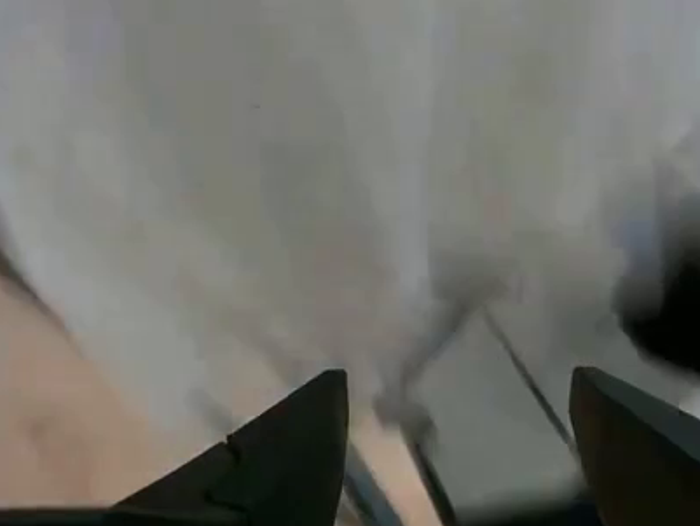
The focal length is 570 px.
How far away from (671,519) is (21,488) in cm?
31.9

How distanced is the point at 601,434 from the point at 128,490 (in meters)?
0.30

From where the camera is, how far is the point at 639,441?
7.6 cm

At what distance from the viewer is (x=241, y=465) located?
6.8 cm

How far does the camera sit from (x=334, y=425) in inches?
3.51

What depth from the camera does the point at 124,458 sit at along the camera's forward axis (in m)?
0.34

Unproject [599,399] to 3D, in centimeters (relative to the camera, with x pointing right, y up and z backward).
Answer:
(4.1, -2.2, -8.8)

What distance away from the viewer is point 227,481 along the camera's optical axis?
6.4 cm

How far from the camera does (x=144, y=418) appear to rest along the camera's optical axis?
0.36 metres

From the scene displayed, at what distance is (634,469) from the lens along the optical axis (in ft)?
0.25

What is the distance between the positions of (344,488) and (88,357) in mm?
192

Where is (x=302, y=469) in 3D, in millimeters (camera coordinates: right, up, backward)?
(-6, -27, -73)

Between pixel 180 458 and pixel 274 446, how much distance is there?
0.31 m

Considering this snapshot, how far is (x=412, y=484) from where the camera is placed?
1.387ft

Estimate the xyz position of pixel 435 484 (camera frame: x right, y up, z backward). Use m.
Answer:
(0.068, -0.176, -0.435)

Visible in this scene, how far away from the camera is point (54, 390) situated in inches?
13.82
